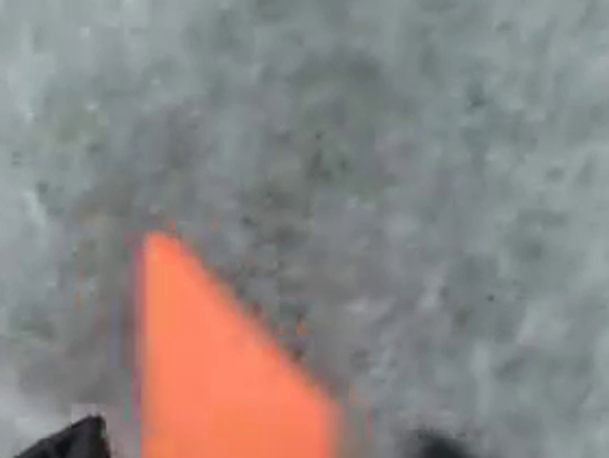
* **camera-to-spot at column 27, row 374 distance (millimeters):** 137
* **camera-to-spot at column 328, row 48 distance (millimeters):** 141
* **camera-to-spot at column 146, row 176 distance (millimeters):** 138
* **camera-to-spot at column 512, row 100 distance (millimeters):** 143
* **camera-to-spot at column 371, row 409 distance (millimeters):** 142
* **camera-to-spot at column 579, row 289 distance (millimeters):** 144
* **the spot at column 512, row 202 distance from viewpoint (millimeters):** 143
